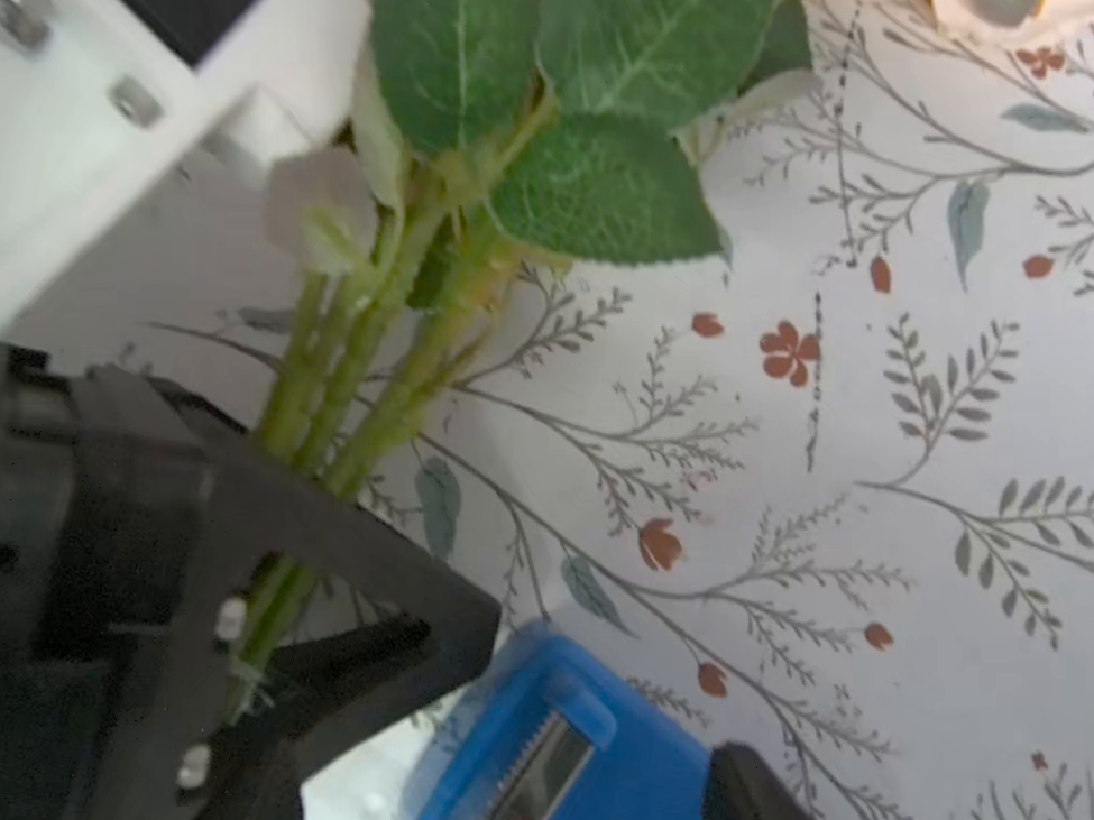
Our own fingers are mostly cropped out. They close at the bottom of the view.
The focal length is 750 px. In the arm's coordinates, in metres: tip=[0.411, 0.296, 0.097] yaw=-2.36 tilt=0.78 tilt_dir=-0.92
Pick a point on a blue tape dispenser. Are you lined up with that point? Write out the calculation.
Blue tape dispenser: pixel (567, 808)
Spot straight below the gripper: (465, 720)
Offset right in the picture ≈ 0.018 m
Offset up in the picture ≈ -0.012 m
Picture right, in the arm's axes = (cos(yaw), sin(yaw)) = (cos(-2.36), sin(-2.36)) = (-0.710, -0.704)
Picture up, in the arm's axes = (-sin(yaw), cos(yaw)) = (0.704, -0.710)
Move = offset right × picture right + offset up × picture up = 0.018 × (-0.710, -0.704) + (-0.012) × (0.704, -0.710) = (-0.021, -0.004) m
New position = tip + move = (0.411, 0.296) + (-0.021, -0.004) = (0.390, 0.292) m
Distance to move = √((-0.021)² + (-0.004)²) = 0.021 m
Lined up (within 0.02 m)? 0.021 ≥ 0.02, so no
